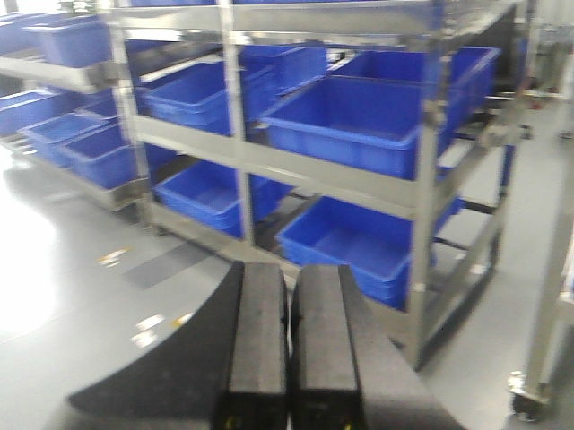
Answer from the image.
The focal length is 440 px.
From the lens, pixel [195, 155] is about 1.61 m away.
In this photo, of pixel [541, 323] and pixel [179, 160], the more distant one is pixel [179, 160].
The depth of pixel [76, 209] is 2.25 m.
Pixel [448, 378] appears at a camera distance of 1.24 m.
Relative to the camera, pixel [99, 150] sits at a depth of 2.18 m.
